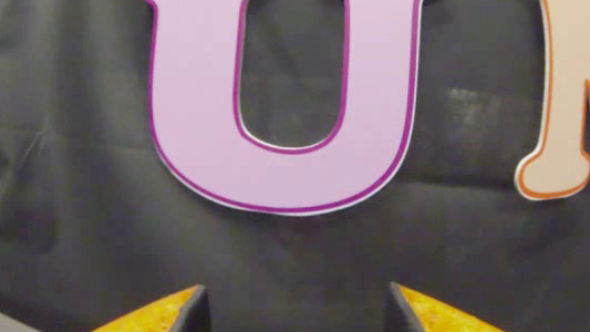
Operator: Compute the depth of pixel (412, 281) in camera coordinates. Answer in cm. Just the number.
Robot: 36.1
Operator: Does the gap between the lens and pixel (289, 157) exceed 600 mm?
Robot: No
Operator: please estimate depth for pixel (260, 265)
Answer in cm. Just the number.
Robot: 38.4
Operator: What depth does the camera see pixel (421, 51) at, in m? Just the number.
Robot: 0.315
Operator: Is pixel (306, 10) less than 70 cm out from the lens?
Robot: Yes
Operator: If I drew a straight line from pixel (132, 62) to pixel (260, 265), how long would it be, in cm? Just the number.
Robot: 29.8
